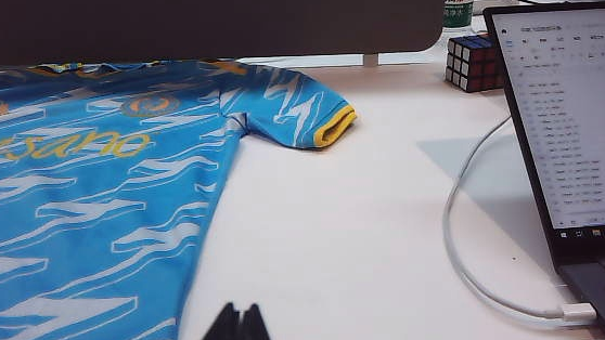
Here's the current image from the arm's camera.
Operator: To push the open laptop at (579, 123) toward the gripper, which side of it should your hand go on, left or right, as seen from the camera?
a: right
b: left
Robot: a
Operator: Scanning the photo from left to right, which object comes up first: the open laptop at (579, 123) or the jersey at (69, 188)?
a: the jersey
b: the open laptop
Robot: a
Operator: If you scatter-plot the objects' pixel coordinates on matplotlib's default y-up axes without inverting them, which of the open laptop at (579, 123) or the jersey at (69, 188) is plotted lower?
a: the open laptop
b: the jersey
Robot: a
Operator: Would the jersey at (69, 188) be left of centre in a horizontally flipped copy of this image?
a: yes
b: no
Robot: b
